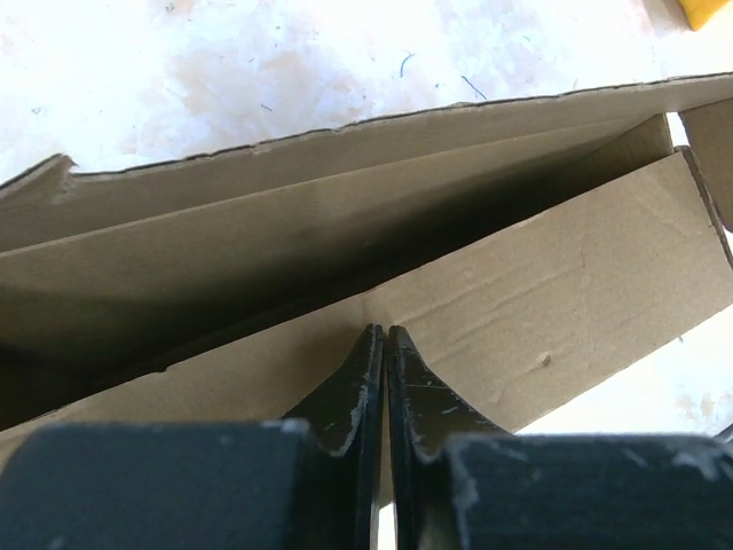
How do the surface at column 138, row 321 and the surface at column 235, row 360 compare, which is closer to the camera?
The surface at column 235, row 360
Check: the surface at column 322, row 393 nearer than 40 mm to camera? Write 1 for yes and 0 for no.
0
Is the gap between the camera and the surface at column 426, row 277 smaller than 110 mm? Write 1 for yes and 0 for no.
0
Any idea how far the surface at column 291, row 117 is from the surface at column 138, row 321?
Around 173 mm
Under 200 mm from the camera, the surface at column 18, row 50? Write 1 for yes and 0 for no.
0
